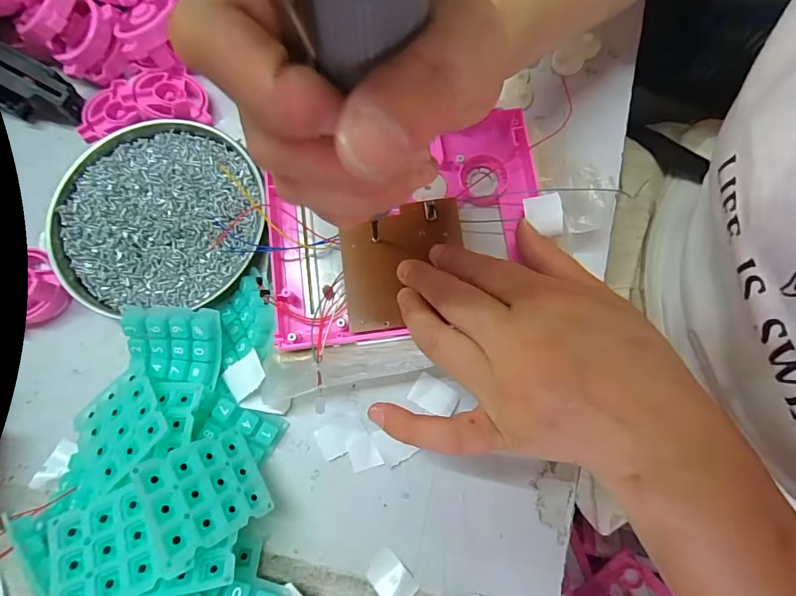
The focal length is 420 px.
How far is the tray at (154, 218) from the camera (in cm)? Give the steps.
Opposite edges: (46, 218), (265, 219)
Actual size ≈ 14.7 cm
Size in the image = √((265 − 46)² + (219 − 218)²) = 219 px
Depth = focal length × actual size / size in the image = 420 × 14.7 / 219 = 28.2 cm
